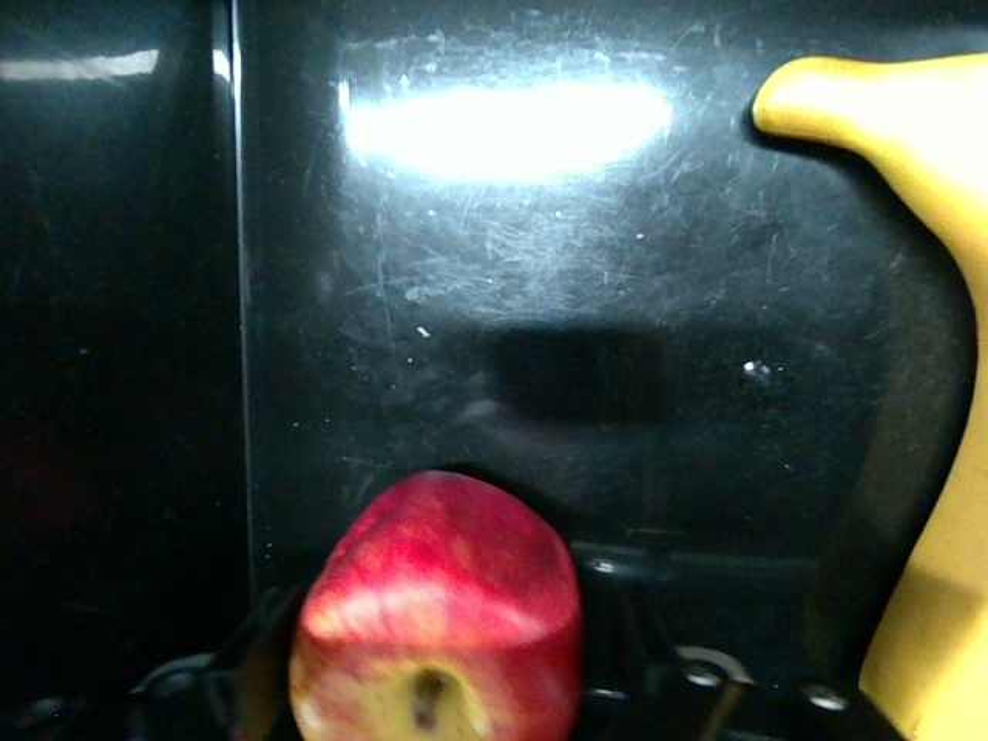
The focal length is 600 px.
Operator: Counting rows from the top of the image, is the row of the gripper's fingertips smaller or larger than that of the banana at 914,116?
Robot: larger
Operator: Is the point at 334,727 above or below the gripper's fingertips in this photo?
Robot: below
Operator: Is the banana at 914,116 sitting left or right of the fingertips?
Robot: right
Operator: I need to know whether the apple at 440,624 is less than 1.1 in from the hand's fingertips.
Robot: no
